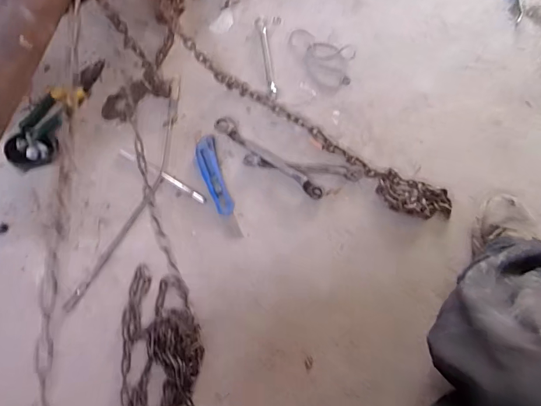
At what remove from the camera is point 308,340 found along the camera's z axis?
685mm

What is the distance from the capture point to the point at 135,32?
30.86 inches

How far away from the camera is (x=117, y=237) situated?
70.0 cm

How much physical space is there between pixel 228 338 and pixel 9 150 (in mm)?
514

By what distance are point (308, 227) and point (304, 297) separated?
0.423 feet

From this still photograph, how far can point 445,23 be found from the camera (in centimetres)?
87.0

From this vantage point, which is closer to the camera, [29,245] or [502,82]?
[29,245]

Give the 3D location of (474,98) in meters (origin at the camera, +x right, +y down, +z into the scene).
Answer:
(0.435, -0.222, 0.829)

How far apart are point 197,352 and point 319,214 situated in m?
0.325

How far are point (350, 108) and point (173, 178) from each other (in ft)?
1.254

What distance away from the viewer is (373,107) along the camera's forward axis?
2.608ft

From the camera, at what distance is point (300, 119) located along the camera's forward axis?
30.43 inches

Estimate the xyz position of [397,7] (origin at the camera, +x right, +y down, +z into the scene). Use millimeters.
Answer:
(280, -430, 859)

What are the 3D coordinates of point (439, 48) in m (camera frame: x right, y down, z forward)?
(0.375, -0.341, 0.862)

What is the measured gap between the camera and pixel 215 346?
2.187ft

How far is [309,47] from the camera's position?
824 mm

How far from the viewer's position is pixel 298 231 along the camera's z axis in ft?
2.376

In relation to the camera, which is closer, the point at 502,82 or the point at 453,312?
the point at 453,312

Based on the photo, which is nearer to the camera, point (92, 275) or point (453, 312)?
point (453, 312)

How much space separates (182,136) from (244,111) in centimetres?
13.3

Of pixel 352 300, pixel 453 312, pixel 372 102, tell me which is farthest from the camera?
pixel 372 102

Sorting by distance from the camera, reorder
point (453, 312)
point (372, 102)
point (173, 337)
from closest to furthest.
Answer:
1. point (453, 312)
2. point (173, 337)
3. point (372, 102)

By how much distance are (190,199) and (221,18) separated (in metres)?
0.403
